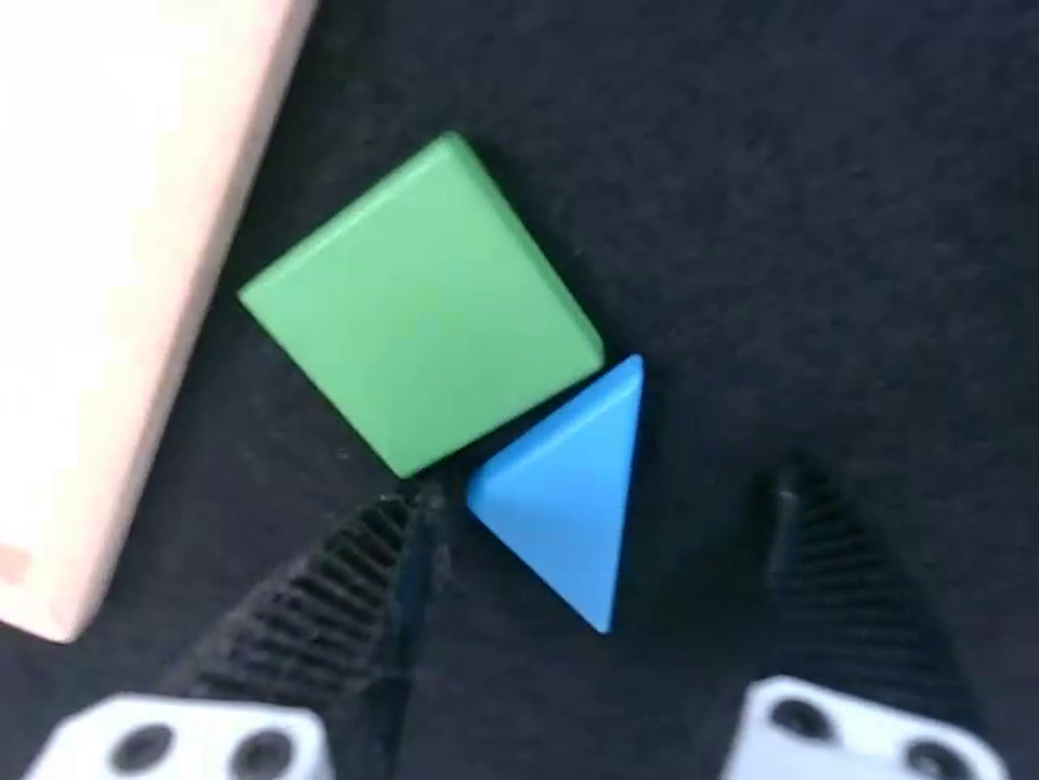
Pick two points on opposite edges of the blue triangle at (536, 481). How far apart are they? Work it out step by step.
Real size ≈ 2.6 cm
Opposite edges: (476, 473), (628, 495)
Size in pixels = √((628 − 476)² + (495 − 473)²) = 154 px
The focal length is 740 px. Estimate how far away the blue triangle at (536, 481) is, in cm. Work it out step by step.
Distance = focal length × real size ÷ size in pixels = 740 × 2.6 ÷ 154 = 12.5 cm
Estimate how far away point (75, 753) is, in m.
0.072
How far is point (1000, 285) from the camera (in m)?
0.108
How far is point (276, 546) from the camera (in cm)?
13.9
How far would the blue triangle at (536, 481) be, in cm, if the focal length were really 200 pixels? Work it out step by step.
Distance = focal length × real size ÷ size in pixels = 200 × 2.6 ÷ 154 = 3.4 cm
